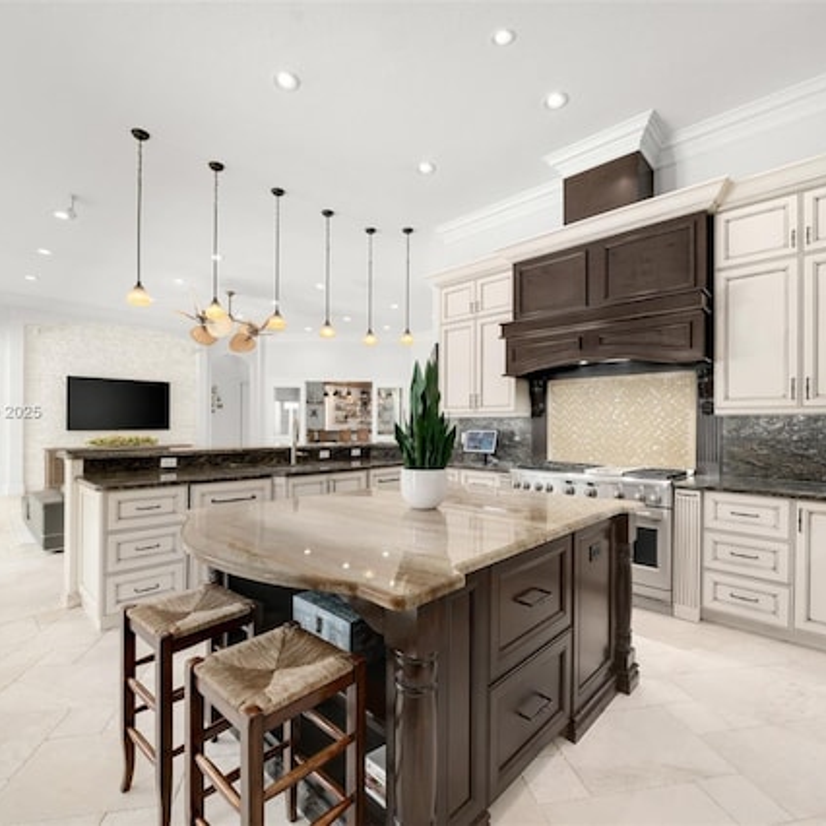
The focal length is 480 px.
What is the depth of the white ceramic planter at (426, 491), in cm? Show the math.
Endpoints: (399, 488), (447, 488)
True size ≈ 18.1 cm
Apparent size = 447 − 399 = 48 px
Distance from the camera = focal length × true size ÷ apparent size = 480 × 18.1 ÷ 48 = 181.0 cm
